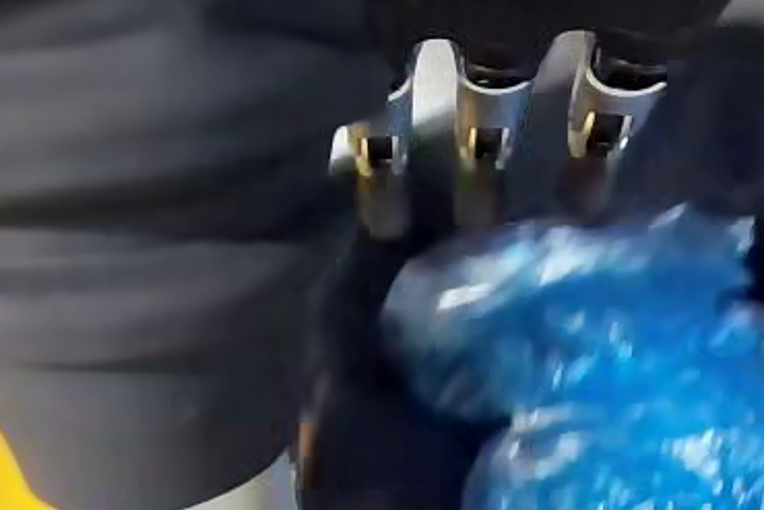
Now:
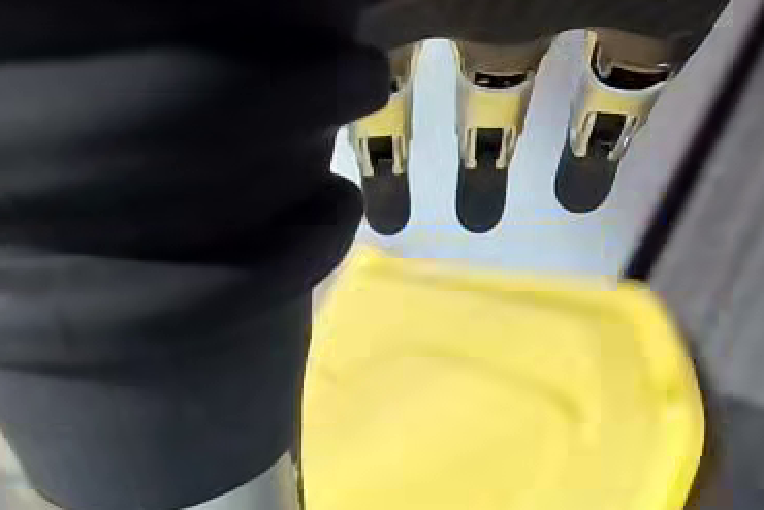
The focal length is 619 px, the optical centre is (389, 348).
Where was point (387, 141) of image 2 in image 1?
on the gripper
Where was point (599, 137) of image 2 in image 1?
on the gripper
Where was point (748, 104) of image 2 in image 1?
out of view
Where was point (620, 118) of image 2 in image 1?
on the gripper
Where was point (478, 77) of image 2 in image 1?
on the gripper
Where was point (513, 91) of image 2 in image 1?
on the gripper
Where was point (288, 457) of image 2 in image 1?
on the gripper
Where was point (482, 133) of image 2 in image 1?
on the gripper
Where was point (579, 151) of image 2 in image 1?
on the gripper
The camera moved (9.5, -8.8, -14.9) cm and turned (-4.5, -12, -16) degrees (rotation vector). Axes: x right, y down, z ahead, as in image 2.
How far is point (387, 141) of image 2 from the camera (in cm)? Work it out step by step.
In image 1: it moves with the camera, so can't triangulate
Estimated depth ≈ 15.6 cm
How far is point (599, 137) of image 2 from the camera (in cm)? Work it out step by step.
In image 1: it moves with the camera, so can't triangulate
Estimated depth ≈ 15.8 cm
